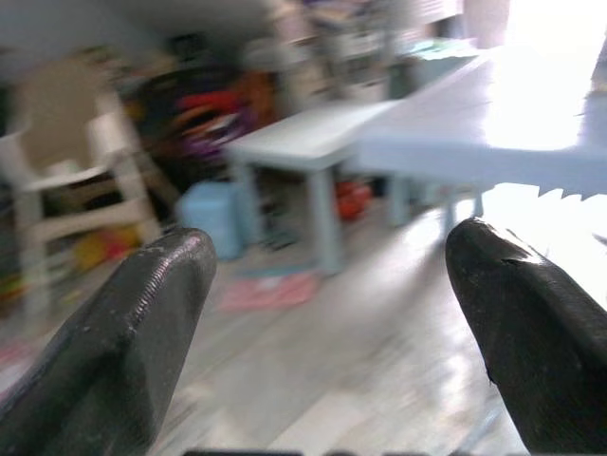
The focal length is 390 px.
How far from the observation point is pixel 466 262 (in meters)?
0.089

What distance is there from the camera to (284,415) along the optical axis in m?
0.957

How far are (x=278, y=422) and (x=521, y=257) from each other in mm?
993

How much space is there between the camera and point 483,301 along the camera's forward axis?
82 millimetres

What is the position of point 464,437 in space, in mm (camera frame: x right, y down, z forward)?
(349, 461, 851)

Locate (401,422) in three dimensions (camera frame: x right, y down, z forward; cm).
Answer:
(22.3, 45.2, 90.0)

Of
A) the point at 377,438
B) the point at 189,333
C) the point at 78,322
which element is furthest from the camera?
the point at 377,438

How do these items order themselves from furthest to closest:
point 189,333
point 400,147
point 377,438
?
point 377,438 > point 400,147 > point 189,333

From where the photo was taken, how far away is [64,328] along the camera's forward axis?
63 millimetres

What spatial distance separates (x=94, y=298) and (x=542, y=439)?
3.24 inches

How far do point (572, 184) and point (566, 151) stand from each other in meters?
0.028

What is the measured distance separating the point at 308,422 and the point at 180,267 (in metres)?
0.970

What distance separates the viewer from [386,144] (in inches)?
17.12

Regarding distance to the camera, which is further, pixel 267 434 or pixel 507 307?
pixel 267 434

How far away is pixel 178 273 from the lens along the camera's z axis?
7.9 cm

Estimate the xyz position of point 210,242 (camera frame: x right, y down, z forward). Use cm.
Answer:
(-2.6, 0.4, 10.4)

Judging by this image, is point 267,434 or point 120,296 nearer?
point 120,296

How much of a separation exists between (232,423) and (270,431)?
10.3 cm

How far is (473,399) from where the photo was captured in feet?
3.016

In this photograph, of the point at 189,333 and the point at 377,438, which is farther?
the point at 377,438

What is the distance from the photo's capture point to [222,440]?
3.046 ft

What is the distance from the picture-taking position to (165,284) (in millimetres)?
73
